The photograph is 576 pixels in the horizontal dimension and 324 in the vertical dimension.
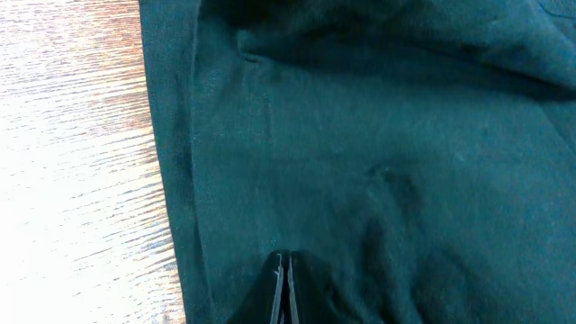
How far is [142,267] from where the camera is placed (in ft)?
0.310

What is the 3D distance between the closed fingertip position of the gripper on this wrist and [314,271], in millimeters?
16

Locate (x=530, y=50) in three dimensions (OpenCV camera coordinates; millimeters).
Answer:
(120, -56, 144)

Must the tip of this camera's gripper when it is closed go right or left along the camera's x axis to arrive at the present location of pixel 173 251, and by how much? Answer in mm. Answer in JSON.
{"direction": "left", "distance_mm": 38}

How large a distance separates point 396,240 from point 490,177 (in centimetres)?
5.8

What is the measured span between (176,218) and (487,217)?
128 millimetres

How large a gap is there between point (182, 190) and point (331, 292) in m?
0.065

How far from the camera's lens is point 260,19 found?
4.79 inches

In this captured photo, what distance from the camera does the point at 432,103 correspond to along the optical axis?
0.451ft

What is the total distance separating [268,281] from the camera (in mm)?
72

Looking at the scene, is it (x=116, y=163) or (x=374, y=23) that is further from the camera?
(x=374, y=23)

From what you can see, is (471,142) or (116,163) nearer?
(116,163)

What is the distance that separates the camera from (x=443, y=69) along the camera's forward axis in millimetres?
141

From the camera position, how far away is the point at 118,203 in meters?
0.097

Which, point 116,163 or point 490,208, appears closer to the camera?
point 116,163

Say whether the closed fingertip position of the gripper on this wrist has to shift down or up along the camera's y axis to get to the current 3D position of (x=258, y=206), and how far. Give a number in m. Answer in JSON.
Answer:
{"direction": "up", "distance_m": 0.018}

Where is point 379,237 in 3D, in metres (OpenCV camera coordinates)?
(0.036, 0.029, 0.115)

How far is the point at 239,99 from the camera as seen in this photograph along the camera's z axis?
117 millimetres

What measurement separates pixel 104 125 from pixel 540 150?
19.5 cm

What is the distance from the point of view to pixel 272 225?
0.352 feet

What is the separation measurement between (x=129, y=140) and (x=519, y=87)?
18.6cm

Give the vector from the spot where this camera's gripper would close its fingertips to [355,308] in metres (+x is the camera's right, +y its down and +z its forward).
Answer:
(0.025, 0.020, 0.011)

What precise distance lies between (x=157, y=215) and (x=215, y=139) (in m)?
0.033

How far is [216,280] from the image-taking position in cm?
9.8

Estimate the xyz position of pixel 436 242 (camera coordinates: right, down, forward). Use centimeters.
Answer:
(6.0, 3.3, 11.9)
